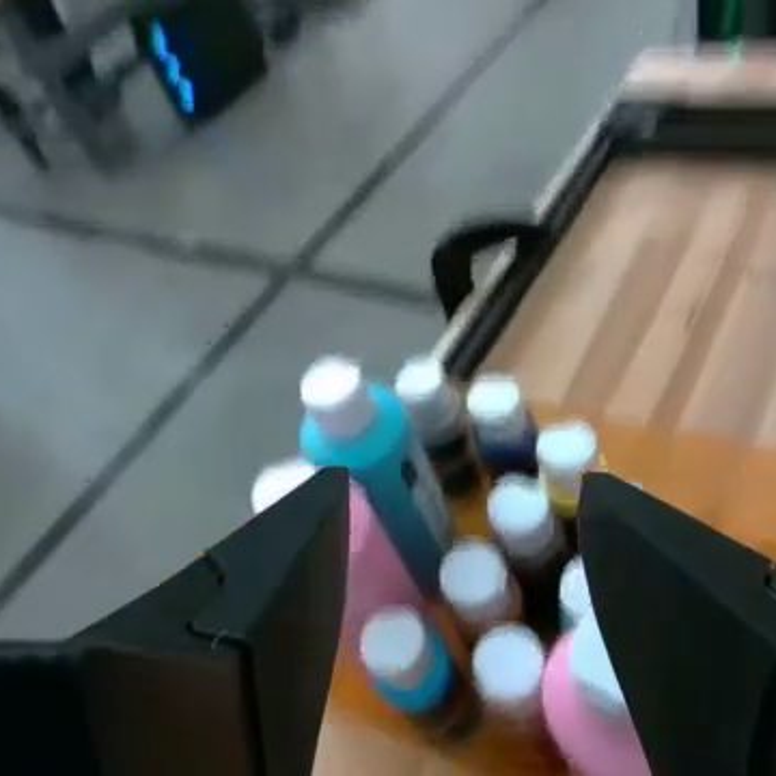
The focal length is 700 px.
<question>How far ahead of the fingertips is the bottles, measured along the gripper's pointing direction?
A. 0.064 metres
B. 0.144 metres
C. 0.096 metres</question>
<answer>B</answer>
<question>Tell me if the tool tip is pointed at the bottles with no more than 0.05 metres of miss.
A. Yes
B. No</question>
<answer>B</answer>
